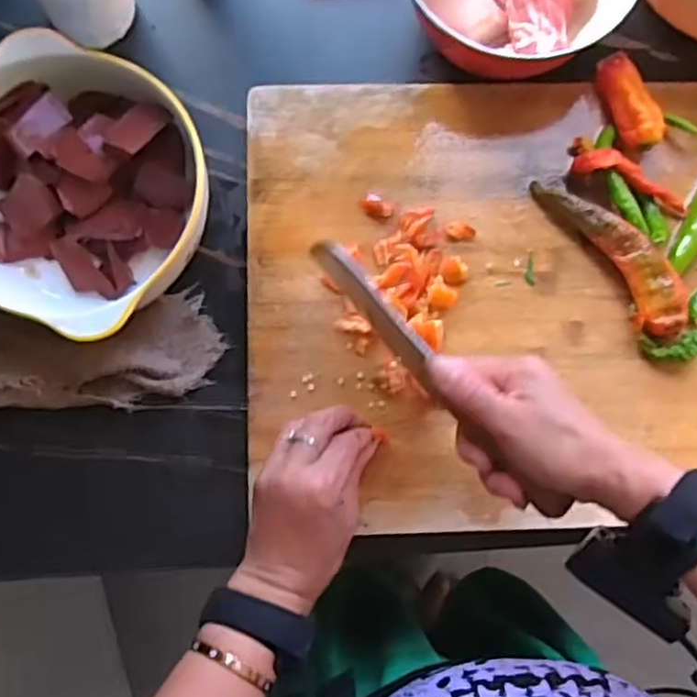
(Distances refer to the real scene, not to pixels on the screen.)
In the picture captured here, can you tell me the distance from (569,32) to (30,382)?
1.606 ft

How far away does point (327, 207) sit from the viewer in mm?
528

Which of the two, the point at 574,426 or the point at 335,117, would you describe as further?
the point at 335,117

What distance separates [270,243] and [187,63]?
179 millimetres

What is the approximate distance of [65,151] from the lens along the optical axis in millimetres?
502

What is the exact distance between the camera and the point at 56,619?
71.6cm

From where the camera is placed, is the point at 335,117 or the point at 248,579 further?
the point at 335,117

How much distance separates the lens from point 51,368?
52.2cm

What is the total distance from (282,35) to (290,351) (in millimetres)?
270

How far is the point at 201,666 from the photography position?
15.10 inches

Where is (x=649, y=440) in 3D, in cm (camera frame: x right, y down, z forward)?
(22.4, 6.9, 50.0)

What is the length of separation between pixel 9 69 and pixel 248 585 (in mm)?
388

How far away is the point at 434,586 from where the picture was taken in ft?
3.777

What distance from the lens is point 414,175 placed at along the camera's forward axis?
0.532 m

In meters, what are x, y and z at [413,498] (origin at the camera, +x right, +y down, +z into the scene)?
(0.048, 0.109, 0.496)

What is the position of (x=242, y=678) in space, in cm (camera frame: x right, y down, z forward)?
(-5.8, 18.6, 38.5)

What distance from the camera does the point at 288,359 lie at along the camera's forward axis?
0.512 m

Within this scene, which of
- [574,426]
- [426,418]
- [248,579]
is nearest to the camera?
[574,426]

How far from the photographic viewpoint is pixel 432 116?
54.1 centimetres

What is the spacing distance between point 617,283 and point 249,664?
1.190 feet

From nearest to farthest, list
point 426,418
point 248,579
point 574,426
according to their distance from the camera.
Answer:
point 574,426, point 248,579, point 426,418

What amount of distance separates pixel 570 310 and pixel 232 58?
342mm

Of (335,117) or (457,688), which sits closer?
(457,688)
